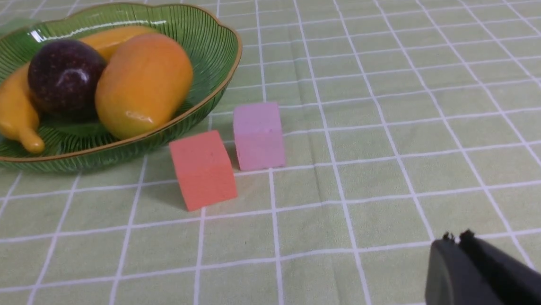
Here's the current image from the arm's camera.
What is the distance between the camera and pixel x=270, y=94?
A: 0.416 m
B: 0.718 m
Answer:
A
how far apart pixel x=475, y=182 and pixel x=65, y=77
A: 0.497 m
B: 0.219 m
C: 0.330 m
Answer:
C
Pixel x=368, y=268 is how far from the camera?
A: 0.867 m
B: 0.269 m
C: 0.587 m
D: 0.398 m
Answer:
B
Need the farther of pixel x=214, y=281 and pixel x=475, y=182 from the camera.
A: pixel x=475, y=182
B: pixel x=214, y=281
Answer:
A
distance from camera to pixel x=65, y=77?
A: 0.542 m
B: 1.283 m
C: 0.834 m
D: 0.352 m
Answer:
D
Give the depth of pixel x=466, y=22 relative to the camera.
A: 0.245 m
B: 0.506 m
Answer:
B
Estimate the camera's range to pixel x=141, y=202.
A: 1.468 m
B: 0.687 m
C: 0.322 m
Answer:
C
